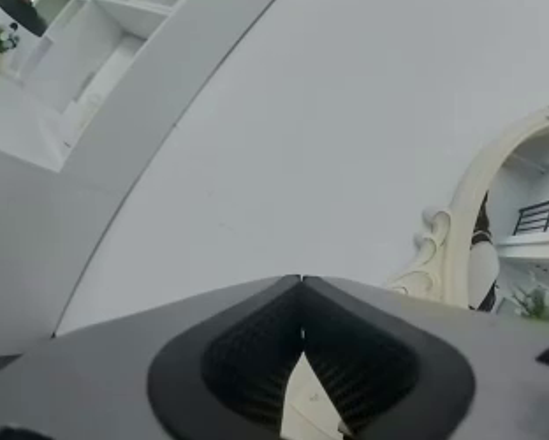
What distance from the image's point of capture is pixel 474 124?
0.49m

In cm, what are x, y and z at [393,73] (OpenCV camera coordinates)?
(30.9, -37.1, 57.1)

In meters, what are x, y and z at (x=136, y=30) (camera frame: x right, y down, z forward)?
(-0.607, -0.746, 0.868)

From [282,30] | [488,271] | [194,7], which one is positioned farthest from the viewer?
[282,30]

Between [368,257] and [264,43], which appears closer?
[368,257]

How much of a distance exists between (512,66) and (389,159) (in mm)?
452

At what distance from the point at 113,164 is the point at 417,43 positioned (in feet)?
3.07

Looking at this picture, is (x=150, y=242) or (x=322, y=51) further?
(x=150, y=242)

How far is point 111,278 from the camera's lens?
2.599ft

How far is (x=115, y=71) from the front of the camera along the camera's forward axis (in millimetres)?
975

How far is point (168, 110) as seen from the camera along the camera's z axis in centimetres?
73.0

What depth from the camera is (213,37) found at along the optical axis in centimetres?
67.2

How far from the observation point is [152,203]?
77.2 cm

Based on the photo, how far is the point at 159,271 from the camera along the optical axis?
2.405 feet

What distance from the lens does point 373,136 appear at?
57.7cm

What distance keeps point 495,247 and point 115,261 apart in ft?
3.30

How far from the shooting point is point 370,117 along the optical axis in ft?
1.91

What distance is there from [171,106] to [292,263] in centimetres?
57.0

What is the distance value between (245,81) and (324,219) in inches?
18.57

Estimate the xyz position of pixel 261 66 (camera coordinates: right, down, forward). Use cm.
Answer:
(-4.8, -45.7, 70.7)

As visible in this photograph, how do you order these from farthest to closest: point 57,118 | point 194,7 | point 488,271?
1. point 57,118
2. point 194,7
3. point 488,271

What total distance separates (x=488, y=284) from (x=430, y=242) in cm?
16.0

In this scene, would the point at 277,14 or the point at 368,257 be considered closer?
the point at 368,257
